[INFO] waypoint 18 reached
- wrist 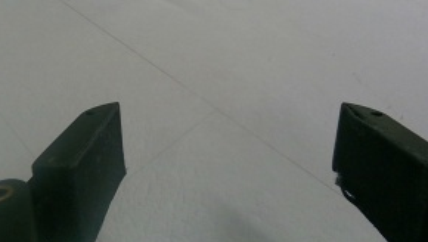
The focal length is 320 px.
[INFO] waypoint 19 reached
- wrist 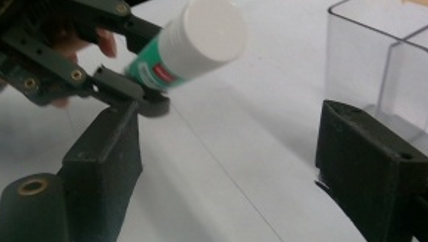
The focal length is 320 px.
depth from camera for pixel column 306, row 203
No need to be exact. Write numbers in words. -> twenty-one centimetres
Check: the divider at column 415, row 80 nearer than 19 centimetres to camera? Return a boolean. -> true
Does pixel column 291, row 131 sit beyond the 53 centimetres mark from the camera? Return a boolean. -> false
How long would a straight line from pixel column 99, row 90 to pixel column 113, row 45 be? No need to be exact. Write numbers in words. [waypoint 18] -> five centimetres
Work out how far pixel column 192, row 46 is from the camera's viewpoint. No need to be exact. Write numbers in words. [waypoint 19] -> twelve centimetres
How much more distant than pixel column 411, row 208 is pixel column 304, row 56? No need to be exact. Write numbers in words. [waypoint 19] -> twenty-five centimetres
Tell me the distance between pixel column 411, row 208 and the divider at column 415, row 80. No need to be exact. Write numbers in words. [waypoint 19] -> ten centimetres
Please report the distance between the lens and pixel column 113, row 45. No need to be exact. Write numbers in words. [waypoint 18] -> twenty-three centimetres
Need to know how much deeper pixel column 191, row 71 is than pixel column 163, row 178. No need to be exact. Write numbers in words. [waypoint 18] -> five centimetres
